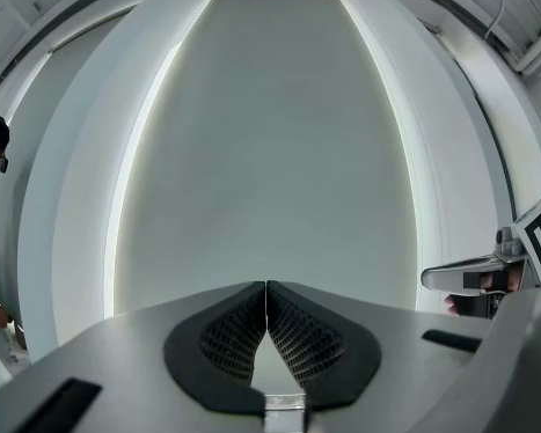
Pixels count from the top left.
> The spot at pixel (404,73) is how far from the spot at pixel (121,242)? Answer in centimeters.
99.3 centimeters
> What is the distance between the camera and the spot at pixel (121,242)? Answer in centimeters.
37.1 centimeters
> How far into the scene is the spot at pixel (130,208), counting from the camera? Answer in centimeters.
38.1 centimeters
> How far does the camera sit from the spot at pixel (415,254)? Answer in centimeters.
37.7 centimeters
> Under 20 centimeters from the camera, the spot at pixel (241,184)? Reply YES or NO.
NO
> Estimate the distance between the camera and the spot at pixel (404,73). Answer in centimeters.
38.1 centimeters
